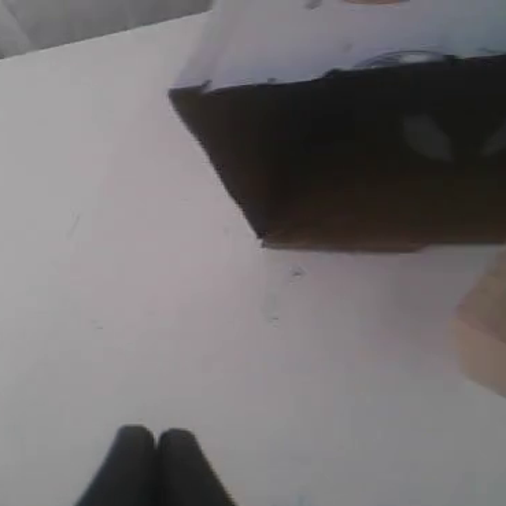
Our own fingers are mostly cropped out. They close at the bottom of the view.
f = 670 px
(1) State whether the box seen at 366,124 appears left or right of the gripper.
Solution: My answer: right.
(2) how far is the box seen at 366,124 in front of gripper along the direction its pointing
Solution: About 0.388 metres.
